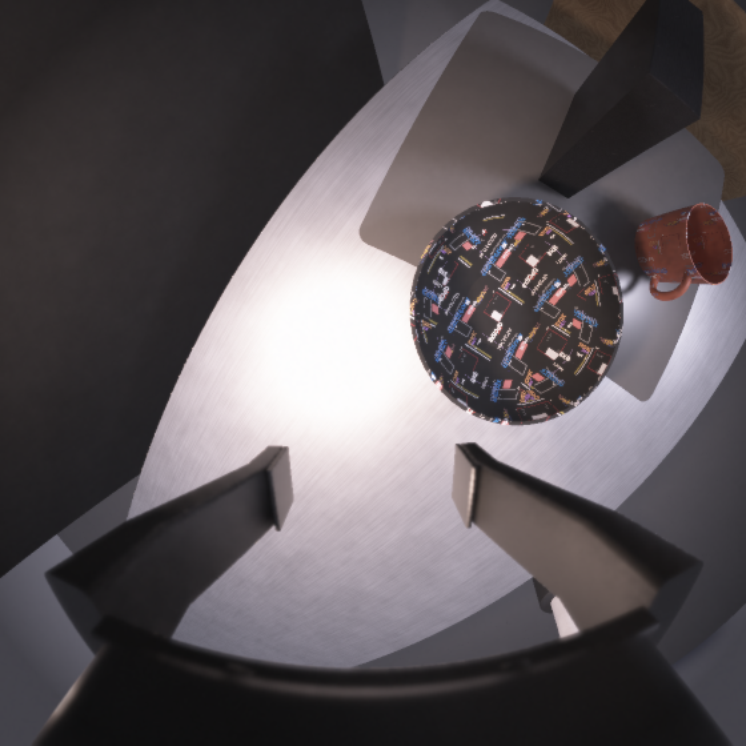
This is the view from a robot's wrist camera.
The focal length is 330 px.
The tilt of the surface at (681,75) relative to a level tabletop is 0 deg.
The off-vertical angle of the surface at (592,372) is 8 deg.
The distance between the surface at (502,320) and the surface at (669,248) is 0.21m.
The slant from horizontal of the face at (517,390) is 55 deg.
